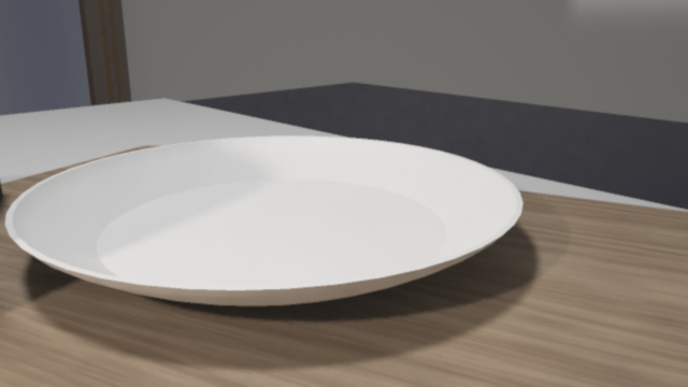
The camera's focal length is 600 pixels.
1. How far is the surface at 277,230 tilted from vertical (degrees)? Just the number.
90
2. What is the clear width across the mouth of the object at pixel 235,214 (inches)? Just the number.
10.5
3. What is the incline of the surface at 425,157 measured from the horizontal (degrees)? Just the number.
44
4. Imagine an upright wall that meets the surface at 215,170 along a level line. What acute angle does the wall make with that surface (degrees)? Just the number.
60
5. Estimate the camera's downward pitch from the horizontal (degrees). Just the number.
17
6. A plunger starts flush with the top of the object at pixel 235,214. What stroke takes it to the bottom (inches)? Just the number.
1.0
